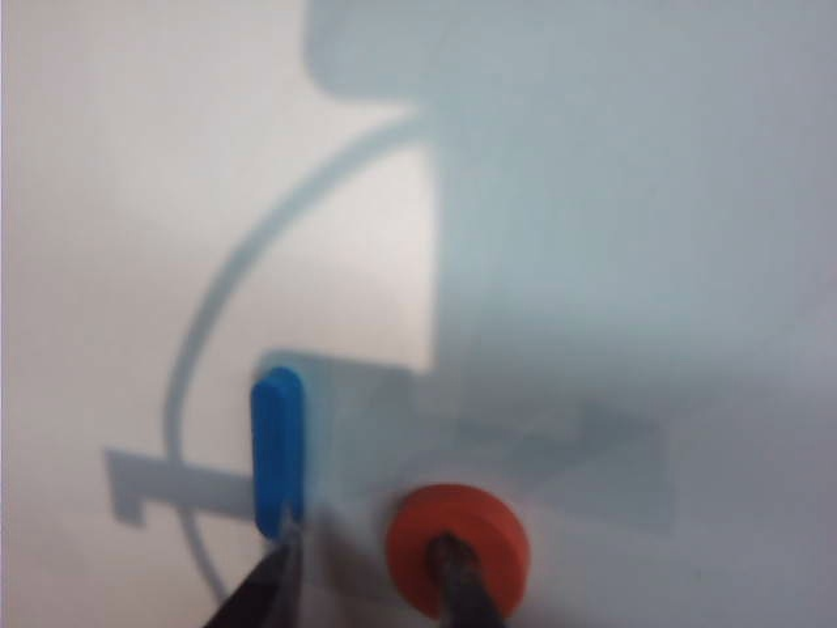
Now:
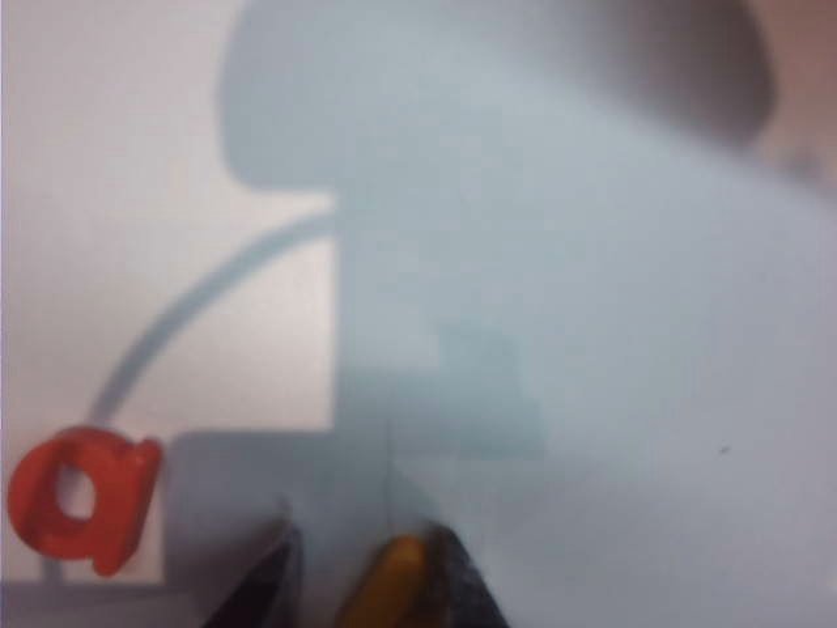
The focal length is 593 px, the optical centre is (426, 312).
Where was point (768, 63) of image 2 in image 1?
out of view
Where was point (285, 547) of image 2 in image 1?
on the gripper
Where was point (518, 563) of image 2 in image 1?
out of view
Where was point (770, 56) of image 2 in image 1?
out of view
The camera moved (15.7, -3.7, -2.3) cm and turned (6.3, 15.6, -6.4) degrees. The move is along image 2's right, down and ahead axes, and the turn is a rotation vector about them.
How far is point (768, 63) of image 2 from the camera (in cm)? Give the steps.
Match in image 1: out of view, so can't triangulate
Estimated depth ≈ 8.8 cm
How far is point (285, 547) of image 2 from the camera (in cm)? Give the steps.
Match in image 1: it moves with the camera, so can't triangulate
Estimated depth ≈ 8.8 cm
